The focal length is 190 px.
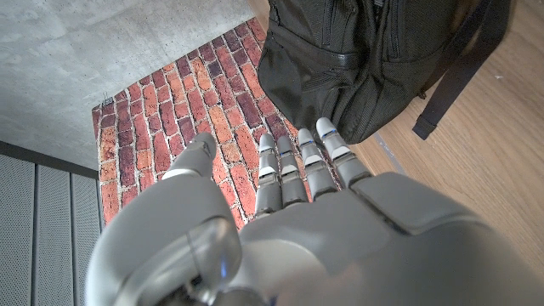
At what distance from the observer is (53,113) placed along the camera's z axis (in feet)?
3.446

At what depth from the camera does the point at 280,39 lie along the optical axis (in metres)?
0.375

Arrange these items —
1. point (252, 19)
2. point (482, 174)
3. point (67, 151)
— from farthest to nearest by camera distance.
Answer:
point (67, 151), point (252, 19), point (482, 174)

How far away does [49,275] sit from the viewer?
1.026m

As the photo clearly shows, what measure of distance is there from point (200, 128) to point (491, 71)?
801mm

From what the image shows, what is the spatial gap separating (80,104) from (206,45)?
0.794 m

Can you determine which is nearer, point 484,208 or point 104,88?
point 484,208

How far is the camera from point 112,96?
0.971m

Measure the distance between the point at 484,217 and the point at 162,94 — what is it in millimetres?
1114

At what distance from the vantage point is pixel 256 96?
2.752 ft

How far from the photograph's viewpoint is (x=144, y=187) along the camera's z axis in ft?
2.371

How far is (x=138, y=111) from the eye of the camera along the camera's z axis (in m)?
0.899

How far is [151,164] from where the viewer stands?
767 millimetres

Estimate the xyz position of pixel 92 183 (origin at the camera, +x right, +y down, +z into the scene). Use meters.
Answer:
(-1.425, 0.188, 1.537)

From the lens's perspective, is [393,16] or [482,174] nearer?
[393,16]

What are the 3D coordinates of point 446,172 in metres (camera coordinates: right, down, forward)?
(0.290, 0.022, 0.308)

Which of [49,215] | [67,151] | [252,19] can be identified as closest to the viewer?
[252,19]

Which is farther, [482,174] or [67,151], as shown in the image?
[67,151]

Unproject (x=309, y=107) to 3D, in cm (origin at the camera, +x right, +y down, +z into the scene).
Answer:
(7.5, -8.3, 34.1)

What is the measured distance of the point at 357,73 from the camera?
249 millimetres

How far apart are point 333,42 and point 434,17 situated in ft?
0.323

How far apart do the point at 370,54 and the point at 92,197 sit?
199.5 centimetres

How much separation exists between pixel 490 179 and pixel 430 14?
0.218 m
